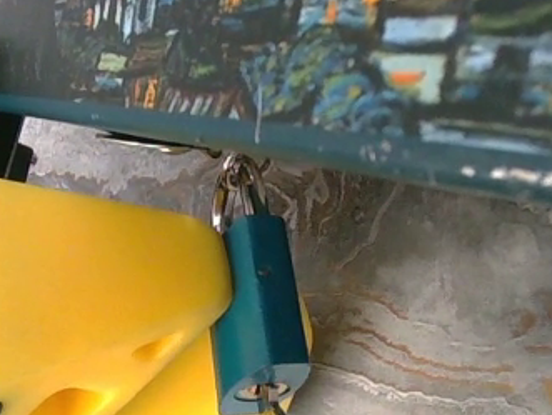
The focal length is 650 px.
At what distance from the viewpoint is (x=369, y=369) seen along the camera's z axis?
0.144 meters

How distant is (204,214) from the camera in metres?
0.203

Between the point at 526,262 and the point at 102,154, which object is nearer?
the point at 526,262

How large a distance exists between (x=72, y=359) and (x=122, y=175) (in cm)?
17.3

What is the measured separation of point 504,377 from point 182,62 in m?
0.084

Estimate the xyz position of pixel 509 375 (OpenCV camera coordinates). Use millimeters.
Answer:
(43, 31, 118)

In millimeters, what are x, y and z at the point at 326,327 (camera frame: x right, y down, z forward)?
(12, 29, 156)

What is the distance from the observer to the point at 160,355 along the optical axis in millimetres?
94

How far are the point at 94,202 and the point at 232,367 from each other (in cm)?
3.2

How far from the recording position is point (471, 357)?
125mm

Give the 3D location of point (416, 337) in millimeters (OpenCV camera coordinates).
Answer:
(29, 27, 135)

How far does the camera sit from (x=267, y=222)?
9.9 cm

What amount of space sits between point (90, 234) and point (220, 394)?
0.031 meters

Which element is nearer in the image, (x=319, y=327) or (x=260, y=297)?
(x=260, y=297)

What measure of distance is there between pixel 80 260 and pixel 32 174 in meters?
0.259

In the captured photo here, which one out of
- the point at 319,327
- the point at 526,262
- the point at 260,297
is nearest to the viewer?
the point at 260,297

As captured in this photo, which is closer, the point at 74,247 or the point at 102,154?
the point at 74,247

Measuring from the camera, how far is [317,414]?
155 millimetres

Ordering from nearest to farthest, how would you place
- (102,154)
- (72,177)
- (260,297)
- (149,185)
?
(260,297), (149,185), (102,154), (72,177)

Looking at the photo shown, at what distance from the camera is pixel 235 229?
0.099m

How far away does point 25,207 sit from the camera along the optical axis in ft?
0.299

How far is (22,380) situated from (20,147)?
0.117 metres

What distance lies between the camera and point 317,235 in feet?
0.530
